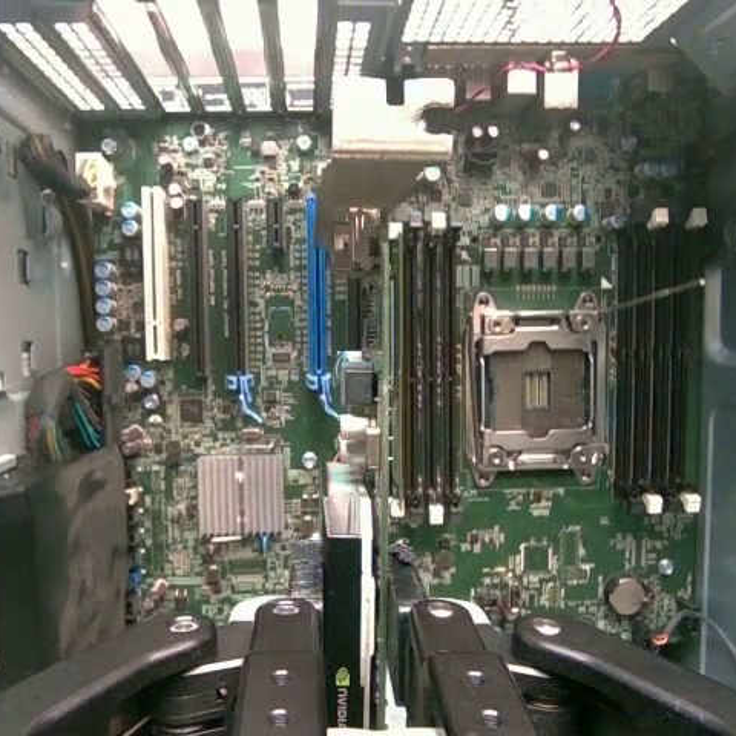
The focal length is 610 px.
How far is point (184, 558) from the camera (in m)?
0.32
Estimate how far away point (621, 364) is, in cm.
31.8
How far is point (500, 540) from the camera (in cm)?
32.5
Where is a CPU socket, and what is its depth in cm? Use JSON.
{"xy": [534, 364], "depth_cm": 31.8}
